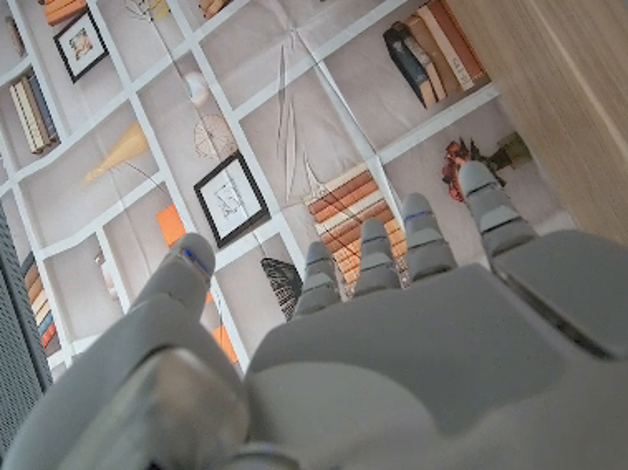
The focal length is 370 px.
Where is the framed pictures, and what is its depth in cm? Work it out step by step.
Position in the image: (232, 201)
Opposite edges: (214, 170), (245, 232)
Size in pixels = sqrt((245 - 214)**2 + (232 - 170)**2) = 69 px
True size ~ 10.4 cm
Depth = focal length * true size / size in pixels = 370 * 10.4 / 69 = 55.8 cm
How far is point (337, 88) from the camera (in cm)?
53.6
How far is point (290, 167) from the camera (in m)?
0.546
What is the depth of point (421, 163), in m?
0.502
